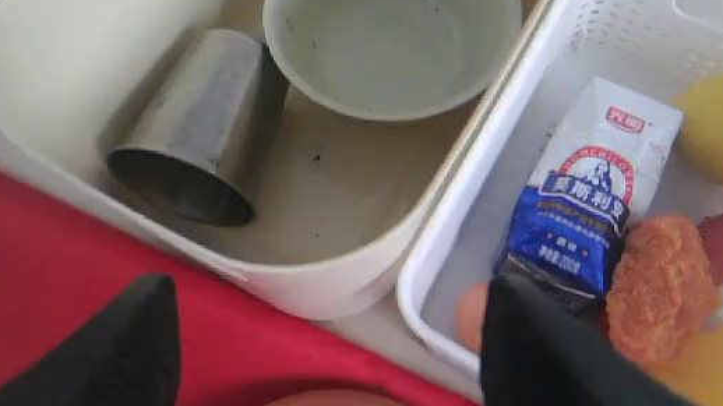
- the blue-and-white milk carton located at (588, 189) z-depth: 30.3 cm.
- the steel cup located at (198, 124) L-R distance from jaws: 5.9 cm to the left.
- the blue-and-white milk carton located at (588, 189) side-to-side offset: 11.5 cm to the right.
